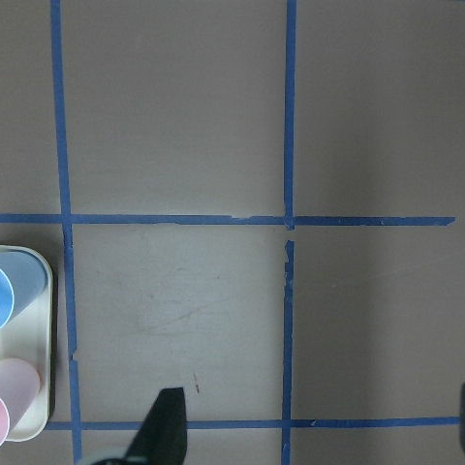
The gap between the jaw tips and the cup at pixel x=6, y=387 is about 40.8 centimetres.
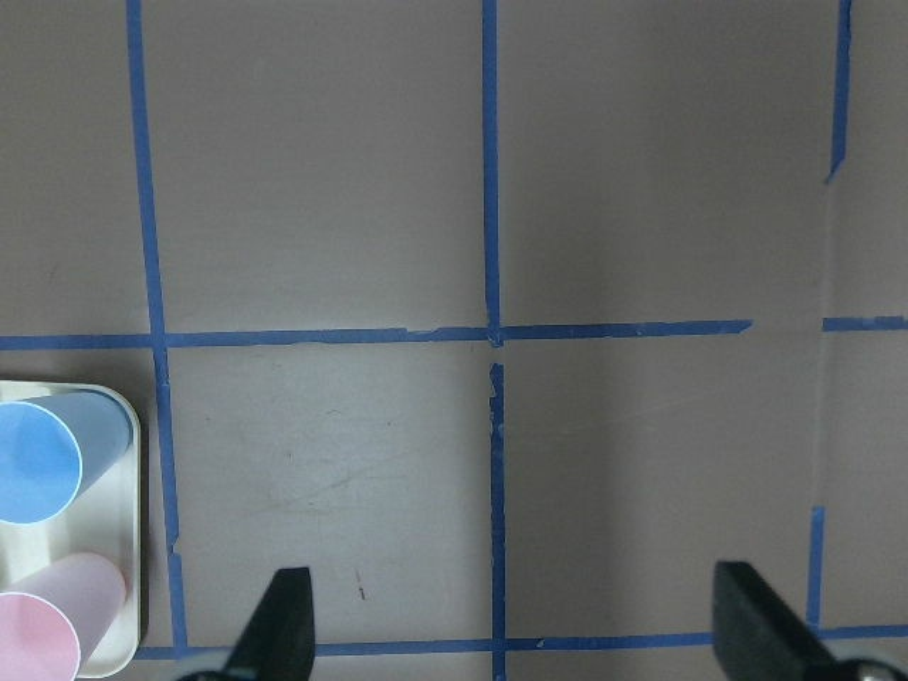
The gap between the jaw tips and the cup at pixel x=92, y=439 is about 34.6 centimetres.
